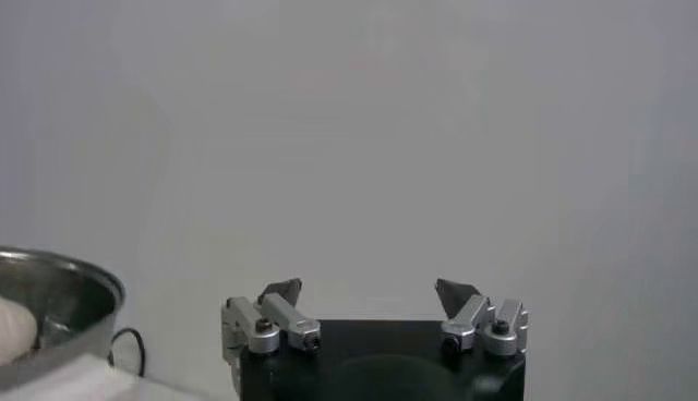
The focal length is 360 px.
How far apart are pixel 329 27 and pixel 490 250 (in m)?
0.382

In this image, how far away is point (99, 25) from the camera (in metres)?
0.595

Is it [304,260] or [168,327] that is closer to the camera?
[304,260]

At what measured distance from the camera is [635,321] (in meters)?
0.417

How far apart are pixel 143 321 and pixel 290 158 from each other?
1.195 feet

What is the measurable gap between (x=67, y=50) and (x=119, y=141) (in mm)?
192

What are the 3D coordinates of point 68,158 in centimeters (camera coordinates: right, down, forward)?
(-49.0, -7.5, 60.8)

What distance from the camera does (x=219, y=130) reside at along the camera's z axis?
0.548 meters

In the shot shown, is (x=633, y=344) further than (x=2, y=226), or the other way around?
(x=2, y=226)

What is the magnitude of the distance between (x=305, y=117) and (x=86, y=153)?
394 millimetres

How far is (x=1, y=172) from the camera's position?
638mm

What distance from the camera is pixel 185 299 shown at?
1.836 feet

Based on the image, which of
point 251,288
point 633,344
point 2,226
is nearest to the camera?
point 633,344

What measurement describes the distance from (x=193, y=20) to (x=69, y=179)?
34.5 cm

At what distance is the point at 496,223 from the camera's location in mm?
453

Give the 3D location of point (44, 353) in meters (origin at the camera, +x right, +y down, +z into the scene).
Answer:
(-0.198, 0.097, 0.227)

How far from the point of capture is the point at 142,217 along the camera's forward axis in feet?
1.895

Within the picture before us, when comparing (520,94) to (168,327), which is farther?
(168,327)

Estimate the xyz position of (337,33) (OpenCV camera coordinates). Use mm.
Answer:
(-22, -243, 513)

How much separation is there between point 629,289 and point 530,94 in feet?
0.860

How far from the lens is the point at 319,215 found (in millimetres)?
513

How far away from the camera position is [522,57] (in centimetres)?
45.0

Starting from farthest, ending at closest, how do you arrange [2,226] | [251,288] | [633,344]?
1. [2,226]
2. [251,288]
3. [633,344]
